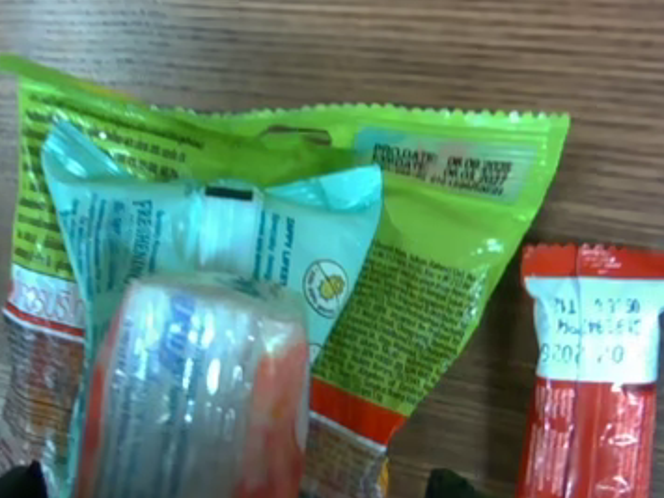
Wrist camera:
estimated depth of the green snack bag at x=426, y=221	154 mm
distance camera to the spot at pixel x=131, y=138	157 mm
depth at the red bar at x=594, y=428	151 mm
nearest to cam (the Kleenex tissue packet at x=193, y=388|the spot at pixel x=562, y=45)	the Kleenex tissue packet at x=193, y=388
